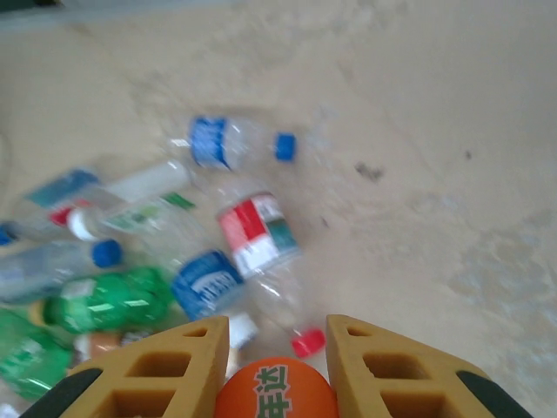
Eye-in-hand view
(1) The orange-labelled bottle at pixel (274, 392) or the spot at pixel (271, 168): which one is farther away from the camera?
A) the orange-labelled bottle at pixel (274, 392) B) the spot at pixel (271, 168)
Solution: B) the spot at pixel (271, 168)
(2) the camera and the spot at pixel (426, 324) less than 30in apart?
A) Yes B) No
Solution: A) Yes
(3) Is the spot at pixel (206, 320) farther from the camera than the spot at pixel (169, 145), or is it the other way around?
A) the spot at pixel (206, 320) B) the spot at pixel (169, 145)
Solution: B) the spot at pixel (169, 145)
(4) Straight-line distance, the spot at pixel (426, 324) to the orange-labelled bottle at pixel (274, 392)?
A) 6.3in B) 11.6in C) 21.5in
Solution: B) 11.6in
